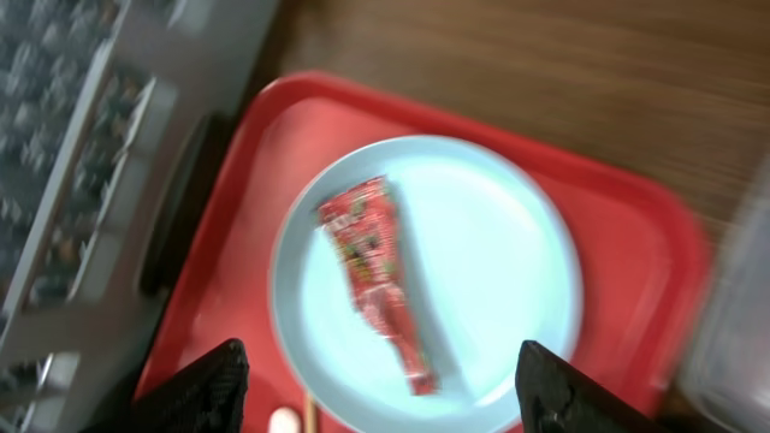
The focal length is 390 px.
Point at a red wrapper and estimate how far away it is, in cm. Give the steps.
Pixel: (356, 215)
Edge pixels: (349, 190), (428, 393)
Apparent size = √((428 - 349)² + (393 - 190)²) = 218 px
Real size ≈ 13.5 cm
Depth = focal length · real size / apparent size = 390 · 13.5 / 218 = 24.2 cm
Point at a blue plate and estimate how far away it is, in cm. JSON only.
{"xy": [487, 250], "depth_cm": 23.8}
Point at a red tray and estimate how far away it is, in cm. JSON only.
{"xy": [317, 116], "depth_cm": 28.1}
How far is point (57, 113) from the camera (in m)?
0.33
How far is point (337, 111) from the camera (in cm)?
27.7
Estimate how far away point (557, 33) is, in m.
0.24
